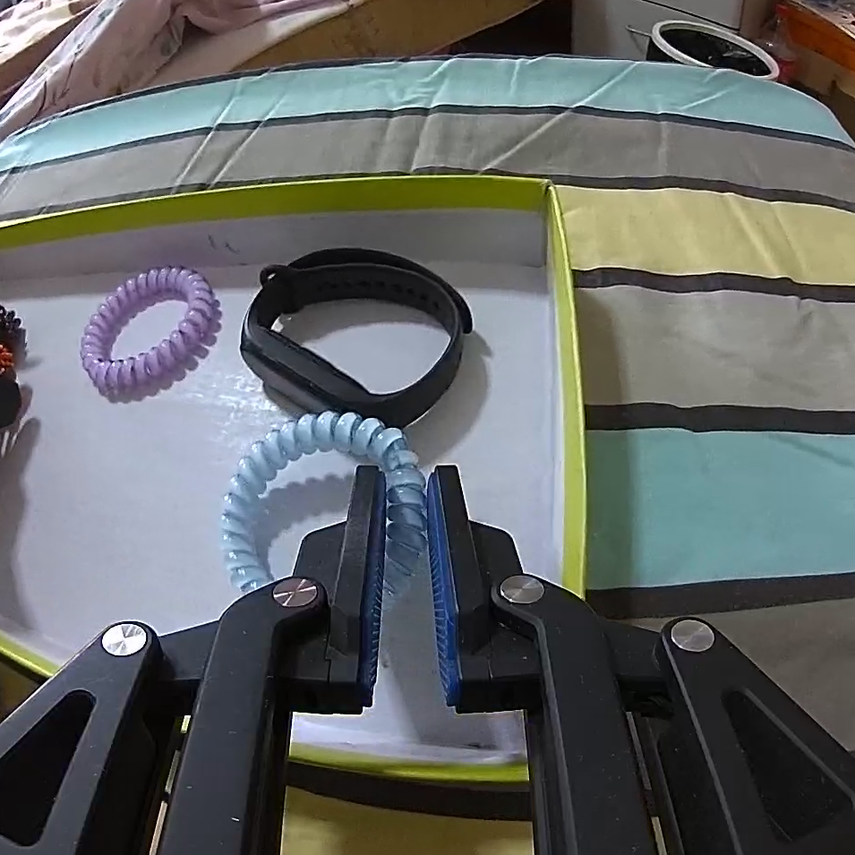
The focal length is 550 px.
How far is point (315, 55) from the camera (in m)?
0.747
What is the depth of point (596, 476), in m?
0.133
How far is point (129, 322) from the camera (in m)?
0.187
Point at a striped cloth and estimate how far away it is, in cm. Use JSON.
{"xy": [790, 465], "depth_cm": 12.2}
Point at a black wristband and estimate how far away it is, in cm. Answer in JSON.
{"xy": [327, 276], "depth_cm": 16.5}
